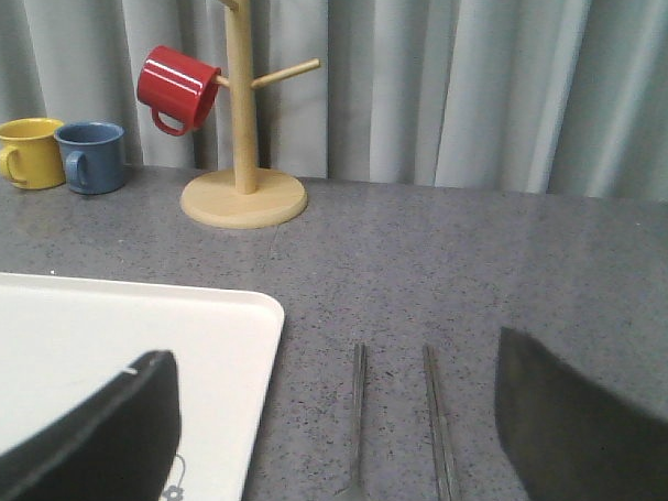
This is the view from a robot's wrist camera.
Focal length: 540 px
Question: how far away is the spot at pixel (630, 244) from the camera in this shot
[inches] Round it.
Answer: It's 24 inches away.

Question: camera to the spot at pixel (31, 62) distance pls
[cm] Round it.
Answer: Maybe 70 centimeters.

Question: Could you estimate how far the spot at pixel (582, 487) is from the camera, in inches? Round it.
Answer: Approximately 3 inches.

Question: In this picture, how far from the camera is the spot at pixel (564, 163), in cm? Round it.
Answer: 71 centimeters or so.

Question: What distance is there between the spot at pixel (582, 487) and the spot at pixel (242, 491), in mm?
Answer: Somewhere around 273 millimeters.

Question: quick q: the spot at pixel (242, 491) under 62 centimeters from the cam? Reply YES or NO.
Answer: YES

